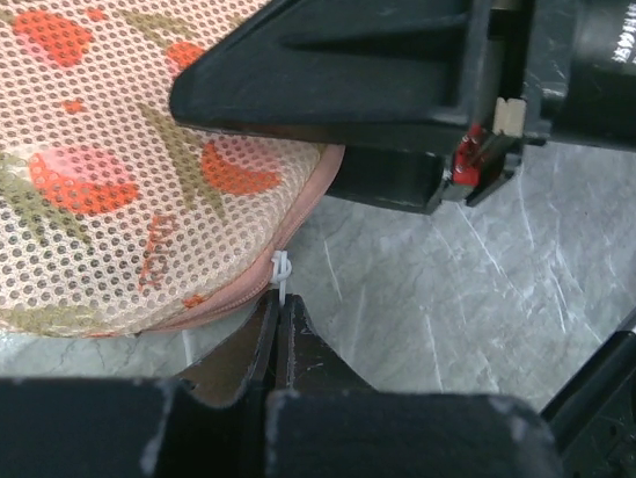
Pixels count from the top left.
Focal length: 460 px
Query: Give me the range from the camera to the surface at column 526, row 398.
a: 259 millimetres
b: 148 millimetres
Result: a
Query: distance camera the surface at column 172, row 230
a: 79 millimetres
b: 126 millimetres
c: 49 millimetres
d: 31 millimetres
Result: b
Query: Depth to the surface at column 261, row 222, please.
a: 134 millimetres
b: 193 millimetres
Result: a
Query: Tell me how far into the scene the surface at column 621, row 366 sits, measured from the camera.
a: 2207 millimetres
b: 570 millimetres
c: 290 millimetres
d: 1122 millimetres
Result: c
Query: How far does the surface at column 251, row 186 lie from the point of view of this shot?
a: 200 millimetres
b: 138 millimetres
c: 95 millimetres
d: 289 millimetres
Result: b
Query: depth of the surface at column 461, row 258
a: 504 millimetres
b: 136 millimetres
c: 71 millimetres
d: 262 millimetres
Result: d
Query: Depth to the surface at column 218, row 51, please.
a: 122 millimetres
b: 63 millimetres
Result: a
